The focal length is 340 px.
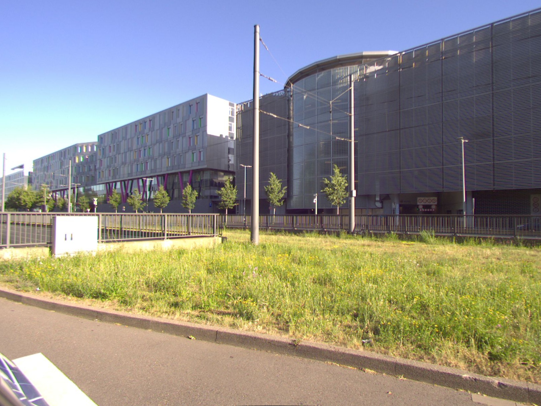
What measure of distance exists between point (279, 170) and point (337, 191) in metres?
24.7

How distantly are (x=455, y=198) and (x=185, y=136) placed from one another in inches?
2319

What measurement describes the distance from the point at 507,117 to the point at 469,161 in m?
5.82

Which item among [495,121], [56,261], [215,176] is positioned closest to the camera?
[56,261]

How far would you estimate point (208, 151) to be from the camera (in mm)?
75817

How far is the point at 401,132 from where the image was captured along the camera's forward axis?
45995mm

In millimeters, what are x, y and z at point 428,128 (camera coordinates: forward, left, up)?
(42706, -20129, 9276)

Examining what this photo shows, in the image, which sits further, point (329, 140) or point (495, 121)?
point (329, 140)

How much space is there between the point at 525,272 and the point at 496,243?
8130 millimetres

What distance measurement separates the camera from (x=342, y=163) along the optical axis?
166ft

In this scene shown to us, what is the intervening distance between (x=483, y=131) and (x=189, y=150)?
59565 millimetres

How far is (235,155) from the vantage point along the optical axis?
67.5 m

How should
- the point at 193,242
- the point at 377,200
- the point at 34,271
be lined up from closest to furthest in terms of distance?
the point at 34,271 < the point at 193,242 < the point at 377,200

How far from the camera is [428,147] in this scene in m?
42.6

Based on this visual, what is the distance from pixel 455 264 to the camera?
8452mm

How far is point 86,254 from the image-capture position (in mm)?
10304

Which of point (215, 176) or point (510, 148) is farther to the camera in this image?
point (215, 176)

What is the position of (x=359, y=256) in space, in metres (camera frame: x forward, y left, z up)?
(10.34, -2.73, -1.59)

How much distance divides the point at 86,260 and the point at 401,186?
140 ft

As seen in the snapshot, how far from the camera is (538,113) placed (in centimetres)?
3520

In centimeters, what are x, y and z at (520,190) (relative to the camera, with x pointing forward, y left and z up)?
(3774, -2834, 141)

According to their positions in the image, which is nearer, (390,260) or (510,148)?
(390,260)

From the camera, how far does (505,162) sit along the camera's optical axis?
38.0 m
